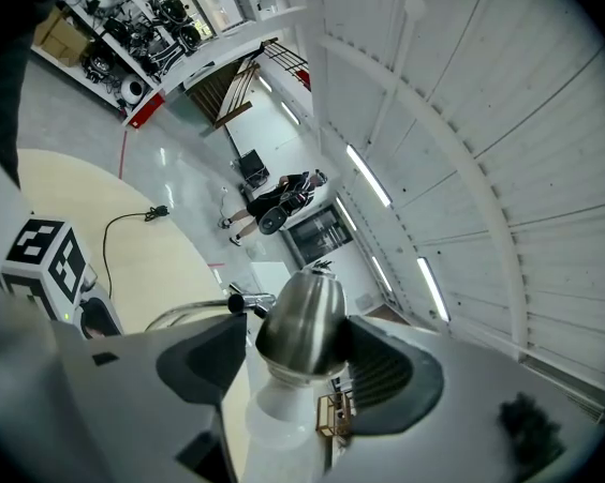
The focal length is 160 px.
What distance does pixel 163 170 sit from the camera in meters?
1.615

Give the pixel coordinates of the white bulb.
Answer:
(276, 417)

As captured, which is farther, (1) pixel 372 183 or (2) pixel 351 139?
(2) pixel 351 139

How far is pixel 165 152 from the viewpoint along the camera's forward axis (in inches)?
68.59

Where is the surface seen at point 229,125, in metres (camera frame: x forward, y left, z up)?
(4.425, 2.458, 3.887)

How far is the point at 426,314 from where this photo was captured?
3639 millimetres

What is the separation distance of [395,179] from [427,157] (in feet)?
3.069

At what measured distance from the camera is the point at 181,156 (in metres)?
2.125

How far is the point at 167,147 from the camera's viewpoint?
181.7 centimetres

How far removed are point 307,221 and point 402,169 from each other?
3335 mm

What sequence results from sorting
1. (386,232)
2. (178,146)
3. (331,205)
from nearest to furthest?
(178,146) < (386,232) < (331,205)

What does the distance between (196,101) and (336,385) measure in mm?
8087

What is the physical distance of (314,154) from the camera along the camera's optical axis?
4.381m

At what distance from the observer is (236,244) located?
2.680 metres

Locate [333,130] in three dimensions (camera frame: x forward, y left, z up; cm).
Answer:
(345.7, -76.1, 273.2)

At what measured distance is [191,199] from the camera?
2.017 m

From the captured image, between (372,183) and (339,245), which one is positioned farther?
(339,245)

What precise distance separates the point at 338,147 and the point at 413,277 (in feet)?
12.404
